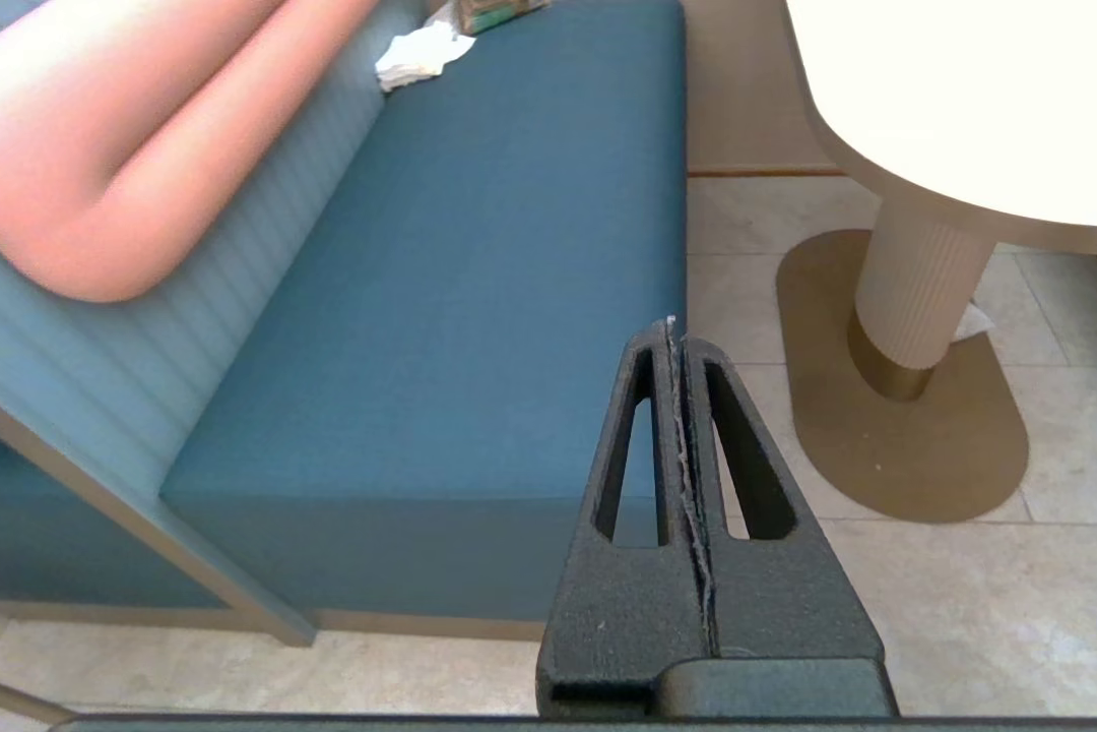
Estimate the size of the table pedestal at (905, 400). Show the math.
Physical span ≈ 46.3 cm
Endpoints: (876, 226), (926, 520)
Span in pixels = √((926 - 876)² + (520 - 226)²) = 298 px
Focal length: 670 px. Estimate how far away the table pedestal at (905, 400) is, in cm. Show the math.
Distance = focal length · physical span / span in pixels = 670 · 46.3 / 298 = 104.1 cm
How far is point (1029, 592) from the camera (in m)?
0.934
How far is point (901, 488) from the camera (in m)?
1.042
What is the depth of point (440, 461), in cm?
60.5
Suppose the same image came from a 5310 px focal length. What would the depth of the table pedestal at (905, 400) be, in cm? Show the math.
Distance = focal length · physical span / span in pixels = 5310 · 46.3 / 298 = 825.0 cm
